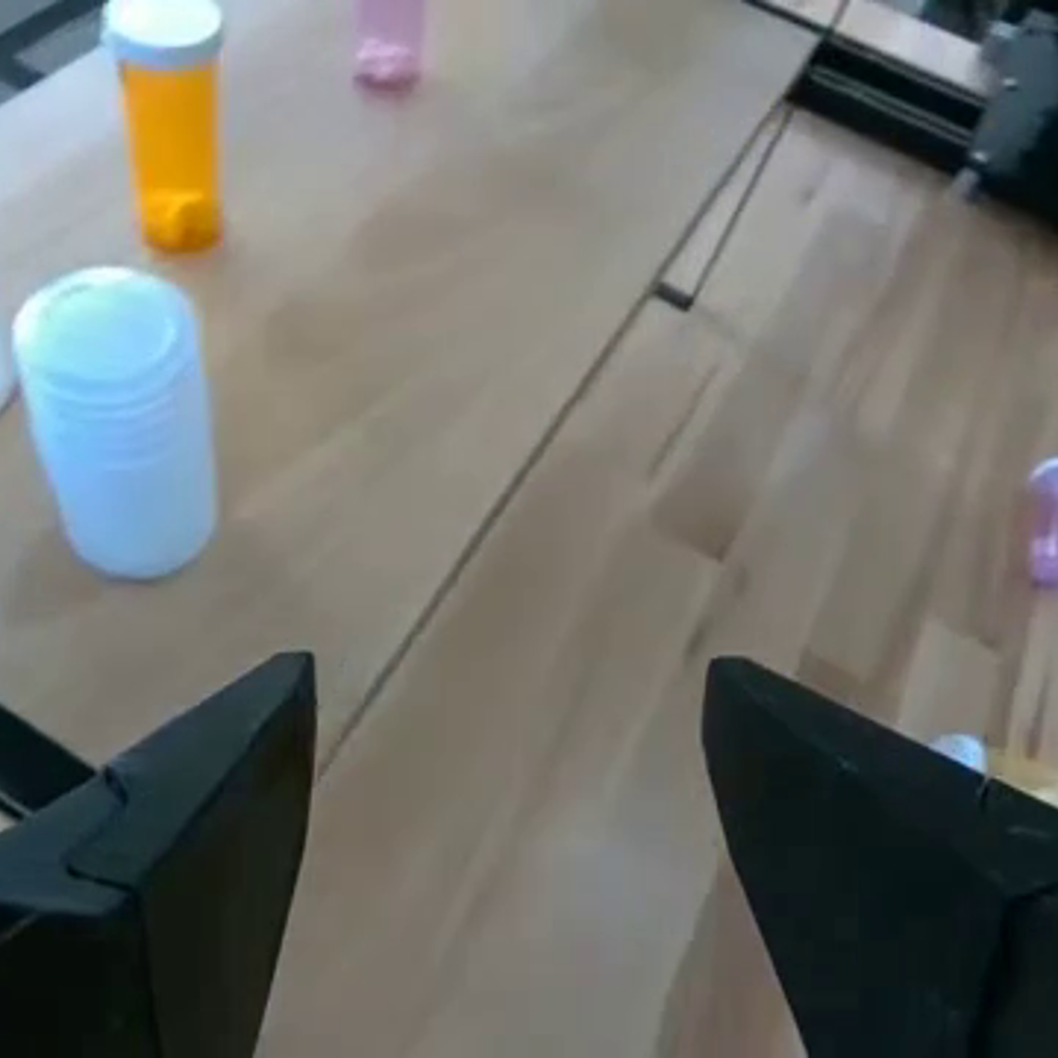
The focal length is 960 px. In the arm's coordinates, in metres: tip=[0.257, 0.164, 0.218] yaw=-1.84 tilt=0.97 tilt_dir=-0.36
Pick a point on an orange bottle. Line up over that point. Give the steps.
Orange bottle: pixel (177, 74)
Spot straight below the gripper: (373, 1027)
Error right in the image: about -0.068 m
Error up in the image: about 0.166 m
Image right, in the arm's axes = (cos(yaw), sin(yaw)) = (cos(-1.84), sin(-1.84)) = (-0.266, -0.964)
Image up, in the arm's axes = (-sin(yaw), cos(yaw)) = (0.964, -0.266)
Move = error right * image right + error up * image up = -0.068 * (-0.266, -0.964) + 0.166 * (0.964, -0.266) = (0.178, 0.021) m
Target = tip + move = (0.257, 0.164) + (0.178, 0.021) = (0.435, 0.185) m
Length of the move = sqrt(0.178^2 + 0.021^2) = 0.179 m
Lined up before moving (within 0.02 m)? 0.179 >= 0.02, so no
